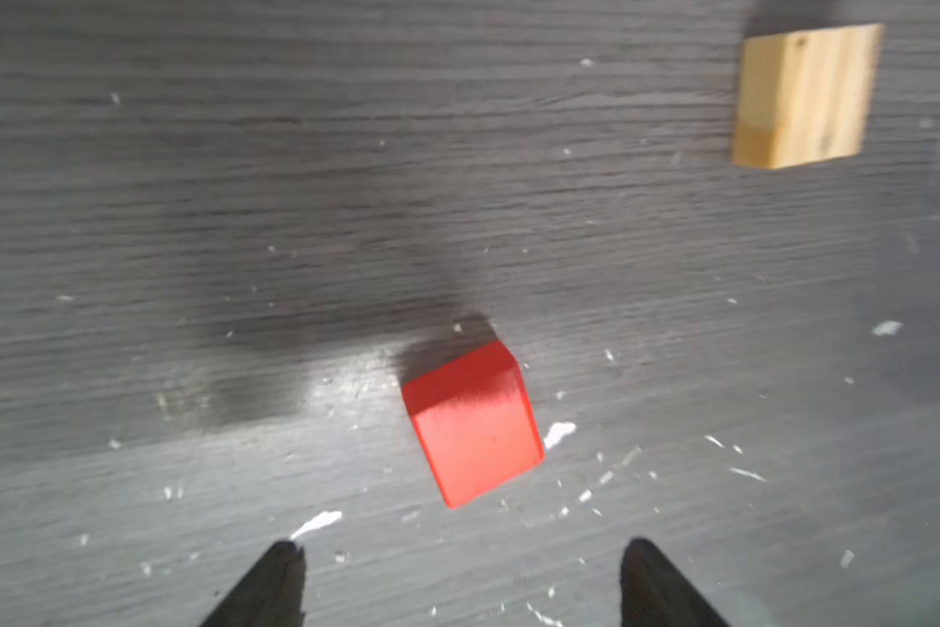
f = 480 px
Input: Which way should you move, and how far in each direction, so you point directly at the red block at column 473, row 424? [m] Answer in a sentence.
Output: The offset is 0.006 m to the right and 0.008 m up.
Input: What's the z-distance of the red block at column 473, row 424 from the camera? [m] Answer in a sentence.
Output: The depth is 0.119 m.
